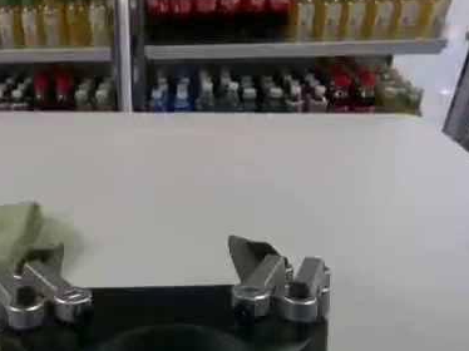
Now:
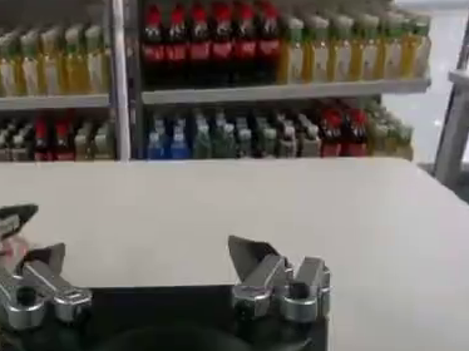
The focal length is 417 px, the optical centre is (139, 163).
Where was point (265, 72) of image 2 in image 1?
[273, 28]
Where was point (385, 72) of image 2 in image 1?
[399, 30]
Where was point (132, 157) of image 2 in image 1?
[133, 114]
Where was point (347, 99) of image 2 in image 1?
[357, 59]
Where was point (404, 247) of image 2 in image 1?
[412, 208]
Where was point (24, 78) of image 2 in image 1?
[23, 29]
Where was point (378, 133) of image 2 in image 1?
[387, 95]
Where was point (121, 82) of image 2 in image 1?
[123, 35]
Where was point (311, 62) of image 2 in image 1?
[322, 18]
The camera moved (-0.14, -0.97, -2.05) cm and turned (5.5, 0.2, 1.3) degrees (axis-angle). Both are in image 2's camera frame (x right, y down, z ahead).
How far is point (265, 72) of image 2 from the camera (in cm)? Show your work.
In image 1: (273, 28)
Lens distortion: small
With the camera's turn undone = (273, 28) rotated by (-5.5, -0.2, -1.3) degrees = (265, 68)
Parallax in y = 68 − 72 = -4 px, too small to triangulate
Depth ≈ 133.1 cm
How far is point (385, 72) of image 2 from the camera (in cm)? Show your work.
In image 1: (399, 30)
Lens distortion: small
With the camera's turn undone = (399, 30) rotated by (-5.5, -0.2, -1.3) degrees = (388, 68)
Parallax in y = 68 − 72 = -4 px, too small to triangulate
Depth ≈ 128.7 cm
